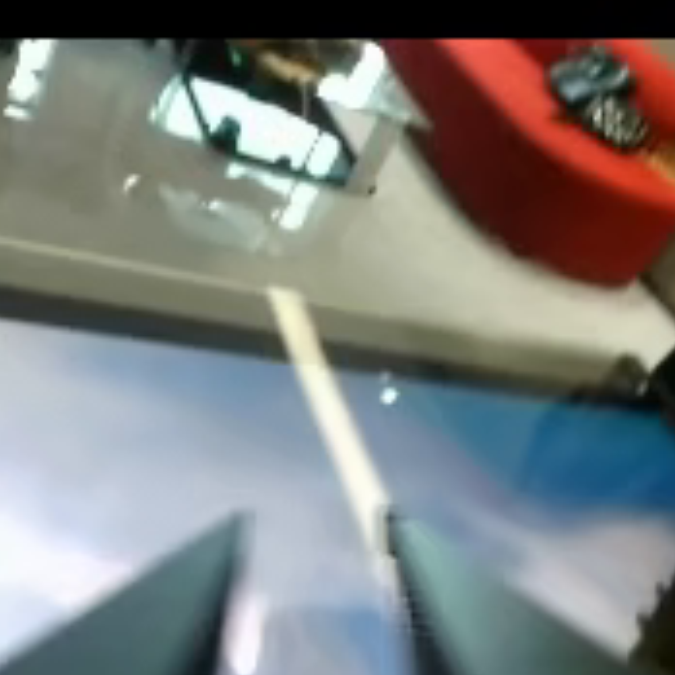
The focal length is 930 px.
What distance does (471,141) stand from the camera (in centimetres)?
299.4

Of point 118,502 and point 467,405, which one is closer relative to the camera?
point 118,502

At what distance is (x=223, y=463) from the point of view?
74.3 centimetres

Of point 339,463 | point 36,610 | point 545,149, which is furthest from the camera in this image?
point 545,149

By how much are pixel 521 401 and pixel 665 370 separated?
14.01 inches

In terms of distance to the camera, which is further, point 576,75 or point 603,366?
point 576,75

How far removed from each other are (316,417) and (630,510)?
341 millimetres

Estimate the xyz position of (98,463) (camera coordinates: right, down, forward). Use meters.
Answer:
(-0.178, 0.094, 0.685)

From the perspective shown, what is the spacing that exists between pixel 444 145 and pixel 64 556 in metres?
2.646

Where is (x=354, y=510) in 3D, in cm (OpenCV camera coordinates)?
(1.4, 14.3, 76.6)

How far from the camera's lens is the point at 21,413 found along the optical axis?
69.2cm

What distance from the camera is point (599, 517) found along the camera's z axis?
2.966 feet

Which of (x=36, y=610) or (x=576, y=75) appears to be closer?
(x=36, y=610)

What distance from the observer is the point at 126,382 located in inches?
30.30

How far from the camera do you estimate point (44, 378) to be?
0.732 meters

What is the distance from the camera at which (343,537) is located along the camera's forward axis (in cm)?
73.5

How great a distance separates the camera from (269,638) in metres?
0.627

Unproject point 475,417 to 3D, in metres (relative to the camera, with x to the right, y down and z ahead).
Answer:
(0.140, 0.081, 0.955)

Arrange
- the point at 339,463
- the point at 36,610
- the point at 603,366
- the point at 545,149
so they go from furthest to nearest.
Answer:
the point at 545,149, the point at 603,366, the point at 339,463, the point at 36,610

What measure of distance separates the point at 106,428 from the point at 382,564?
0.241 m

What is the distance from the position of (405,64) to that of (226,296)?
2447 millimetres

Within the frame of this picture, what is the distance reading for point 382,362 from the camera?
3.149ft

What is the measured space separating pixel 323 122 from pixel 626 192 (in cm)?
90.8
